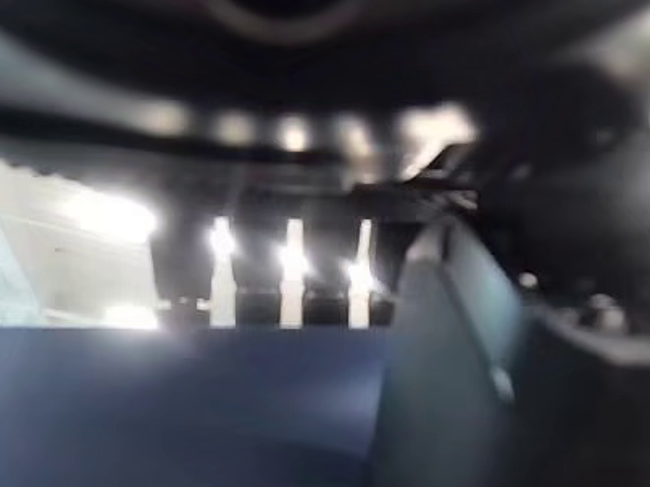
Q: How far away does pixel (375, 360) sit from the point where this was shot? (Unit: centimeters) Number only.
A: 9.5
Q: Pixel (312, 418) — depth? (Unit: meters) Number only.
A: 0.085
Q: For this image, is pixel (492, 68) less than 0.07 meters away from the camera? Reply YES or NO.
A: YES
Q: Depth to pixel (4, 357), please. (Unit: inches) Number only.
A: 3.3
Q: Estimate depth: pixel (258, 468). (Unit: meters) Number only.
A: 0.078
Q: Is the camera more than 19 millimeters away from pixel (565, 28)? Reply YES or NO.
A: YES
